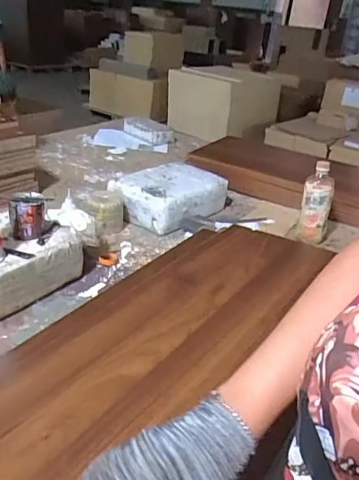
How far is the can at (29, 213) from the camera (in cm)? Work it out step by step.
Edge pixels: (27, 191), (27, 240)
Real span ~ 9.3 cm
Span in the image = 240 - 191 = 49 px
Focal length ~ 430 px
Distance = focal length * real span / span in the image = 430 * 9.3 / 49 = 81.6 cm
